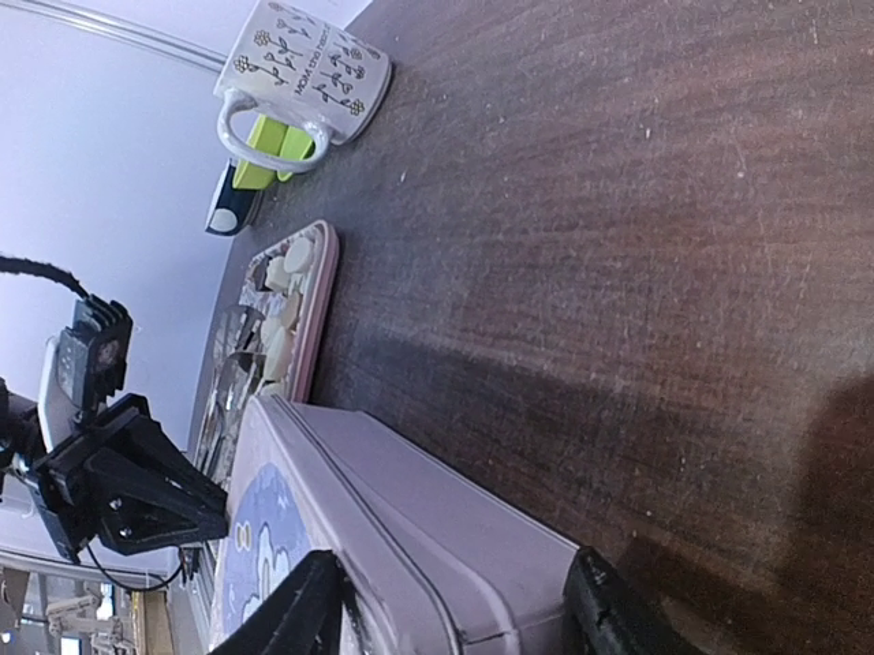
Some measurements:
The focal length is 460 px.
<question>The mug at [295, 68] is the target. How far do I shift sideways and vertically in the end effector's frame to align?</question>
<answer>left by 106 millimetres, up by 139 millimetres</answer>
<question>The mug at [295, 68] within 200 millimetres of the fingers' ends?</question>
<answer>no</answer>
